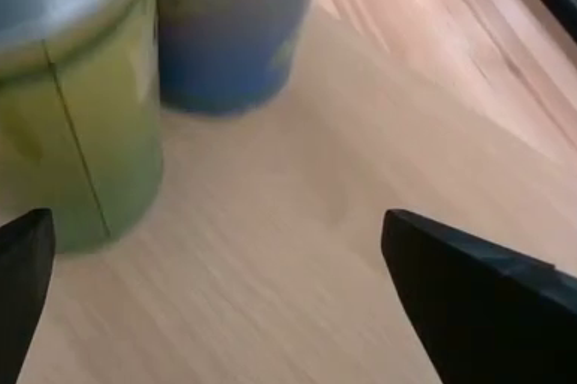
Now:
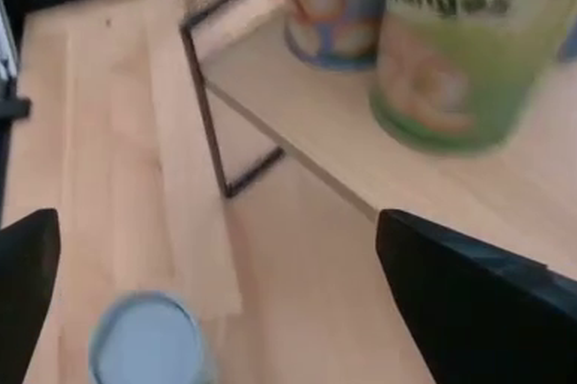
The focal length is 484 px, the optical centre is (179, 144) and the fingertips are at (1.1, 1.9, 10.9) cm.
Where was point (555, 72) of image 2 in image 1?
[210, 131]
